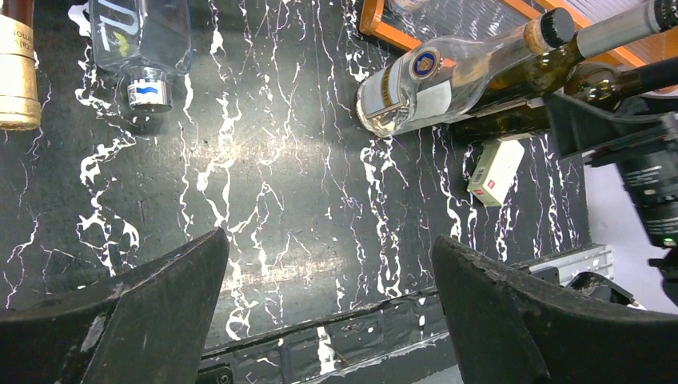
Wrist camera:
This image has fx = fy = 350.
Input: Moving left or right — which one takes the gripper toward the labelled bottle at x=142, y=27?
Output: left
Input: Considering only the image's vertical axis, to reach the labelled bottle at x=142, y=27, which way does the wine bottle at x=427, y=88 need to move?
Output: up
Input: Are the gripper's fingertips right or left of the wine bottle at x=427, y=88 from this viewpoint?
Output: left
